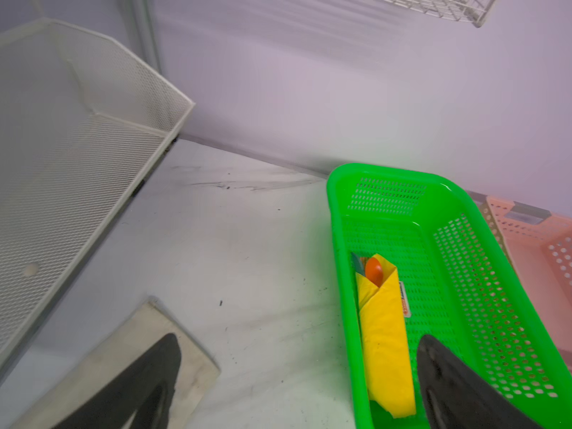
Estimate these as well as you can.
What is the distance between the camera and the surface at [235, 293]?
Roughly 34.7 cm.
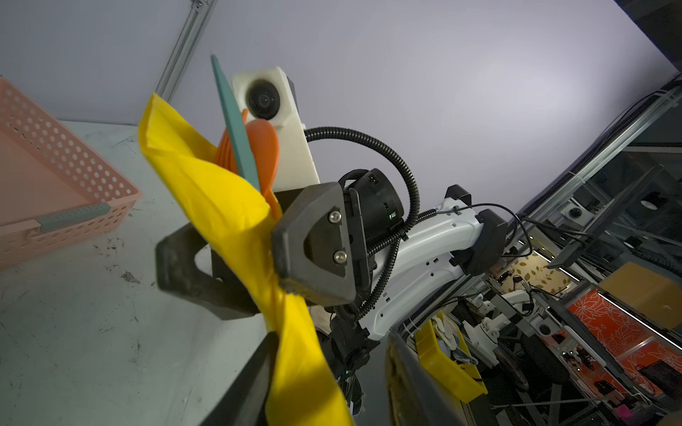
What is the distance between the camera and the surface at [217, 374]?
Roughly 36.4 cm.
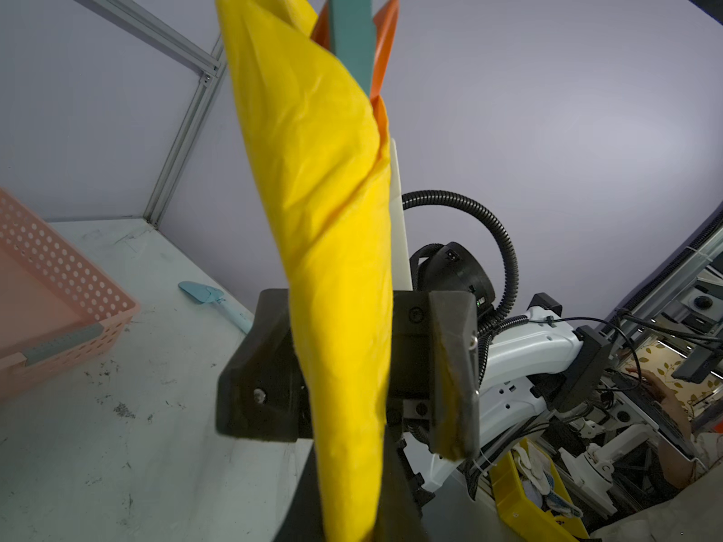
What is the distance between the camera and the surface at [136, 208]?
Roughly 74.6 cm.
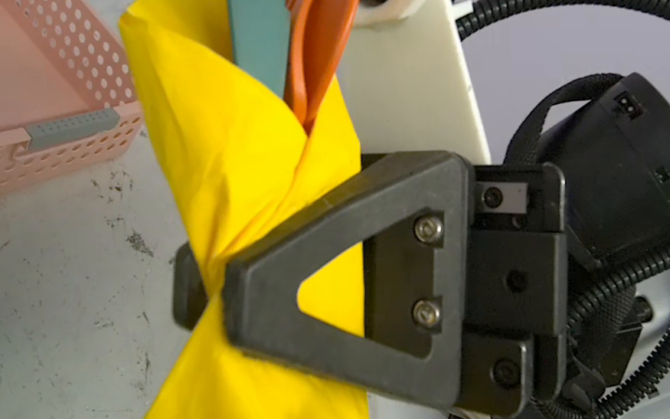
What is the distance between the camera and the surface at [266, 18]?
Roughly 10.8 cm.
